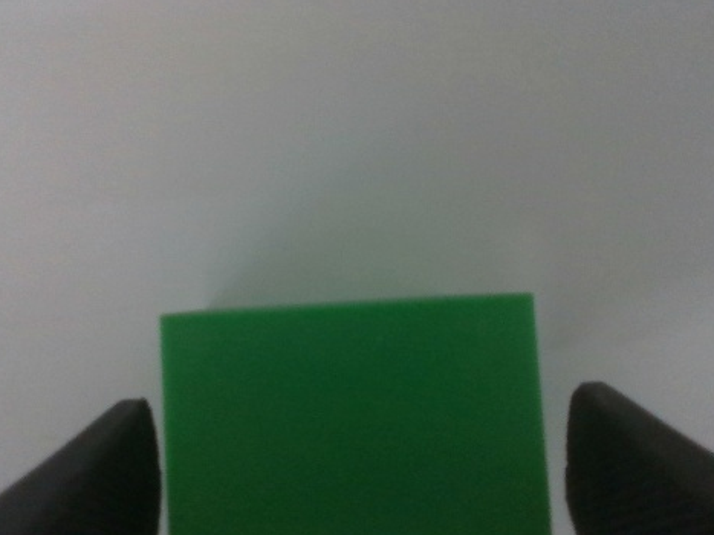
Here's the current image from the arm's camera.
| far object point <557, 100> vs point <308, 376> | point <557, 100> |
| point <438, 144> depth (from camera) (meters) | 0.16 |
| distance camera to the green cube at <349, 415> (meters) | 0.10 |
| distance from camera to point <205, 407> (meters) | 0.10 |
